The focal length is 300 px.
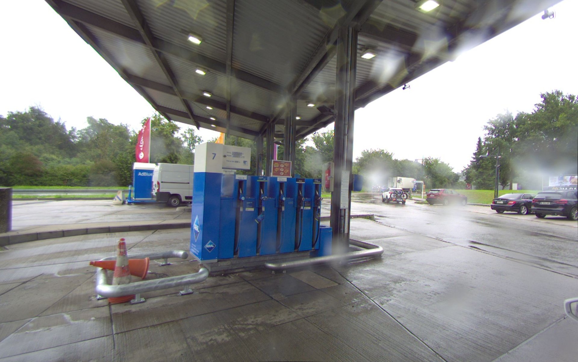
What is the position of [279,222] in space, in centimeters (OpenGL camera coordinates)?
(-20, -67, -526)

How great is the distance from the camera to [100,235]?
24.7ft

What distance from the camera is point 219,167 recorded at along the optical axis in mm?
4640

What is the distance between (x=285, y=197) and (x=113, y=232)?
5.42m

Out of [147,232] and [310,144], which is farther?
[310,144]

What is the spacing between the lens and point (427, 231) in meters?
9.52

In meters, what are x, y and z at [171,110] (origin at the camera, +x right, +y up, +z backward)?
(-8.10, 4.68, -20.04)

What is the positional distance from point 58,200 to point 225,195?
1939cm

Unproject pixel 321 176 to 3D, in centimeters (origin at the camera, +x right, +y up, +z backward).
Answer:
(64, 15, -638)

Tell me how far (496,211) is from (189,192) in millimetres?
21174

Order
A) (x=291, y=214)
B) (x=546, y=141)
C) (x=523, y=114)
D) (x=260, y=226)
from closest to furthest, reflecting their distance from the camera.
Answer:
(x=260, y=226) → (x=291, y=214) → (x=523, y=114) → (x=546, y=141)

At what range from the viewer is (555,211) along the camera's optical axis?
16521 millimetres

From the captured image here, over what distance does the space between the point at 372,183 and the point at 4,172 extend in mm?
69525

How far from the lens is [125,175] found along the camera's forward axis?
130 feet

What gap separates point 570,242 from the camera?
821cm

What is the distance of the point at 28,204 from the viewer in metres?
15.3

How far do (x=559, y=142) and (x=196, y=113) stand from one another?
50.5m

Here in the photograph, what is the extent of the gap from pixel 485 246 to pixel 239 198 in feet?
21.3

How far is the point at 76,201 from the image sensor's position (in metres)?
17.5

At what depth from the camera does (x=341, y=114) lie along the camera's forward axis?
6359 mm

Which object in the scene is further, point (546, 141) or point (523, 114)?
point (546, 141)

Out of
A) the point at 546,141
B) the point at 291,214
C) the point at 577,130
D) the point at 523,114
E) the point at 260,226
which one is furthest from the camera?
the point at 546,141
